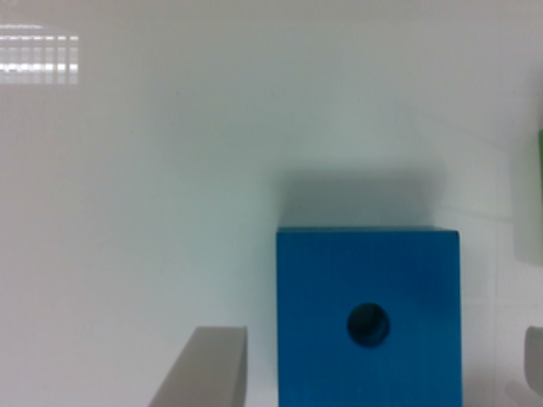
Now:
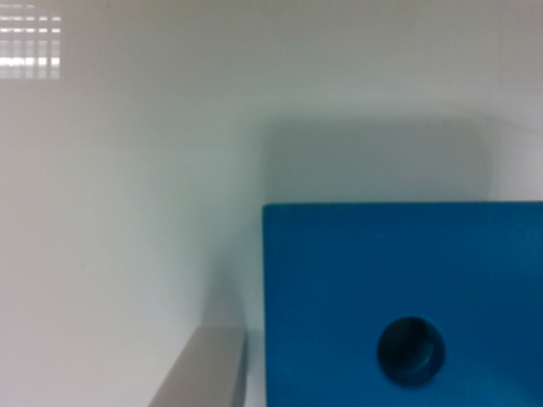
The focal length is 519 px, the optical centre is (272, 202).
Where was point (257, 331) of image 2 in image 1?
[271, 313]
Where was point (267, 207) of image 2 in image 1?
[278, 233]
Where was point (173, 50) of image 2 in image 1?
[216, 125]
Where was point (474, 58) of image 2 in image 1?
[417, 131]
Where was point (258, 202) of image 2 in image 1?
[272, 227]
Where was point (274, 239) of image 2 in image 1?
[283, 254]
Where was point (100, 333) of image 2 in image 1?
[167, 313]
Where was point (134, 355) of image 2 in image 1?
[189, 328]
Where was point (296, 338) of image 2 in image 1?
[296, 315]
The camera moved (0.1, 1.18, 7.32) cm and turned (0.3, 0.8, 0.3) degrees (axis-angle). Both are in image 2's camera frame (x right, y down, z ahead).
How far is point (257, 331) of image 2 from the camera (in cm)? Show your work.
Match in image 1: (271, 313)
Lens distortion: small
With the camera's turn undone = (271, 313) rotated by (-0.3, -0.8, -0.3) degrees = (264, 316)
Parallax in y = 316 - 331 = -15 px
Pixels from centre = 316 - 202 = 114 px
Depth = (focal length × move down - pixels from centre × move ahead) / parallax = (519 × 1.18 - 114 × 7.32) / (-15) = (612.42 - 834.48) / (-15) = -222.06 / (-15) = 14.8 cm
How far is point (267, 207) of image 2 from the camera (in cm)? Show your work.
Match in image 1: (278, 233)
Lens distortion: small
With the camera's turn undone = (278, 233) rotated by (-0.3, -0.8, -0.3) degrees = (271, 236)
Parallax in y = 236 - 207 = 29 px
Pixels from centre = 236 - 202 = 34 px
Depth = (focal length × move down - pixels from centre × move ahead) / parallax = (519 × 1.18 - 34 × 7.32) / 29 = (612.42 - 248.88) / 29 = 363.54 / 29 = 12.5 cm
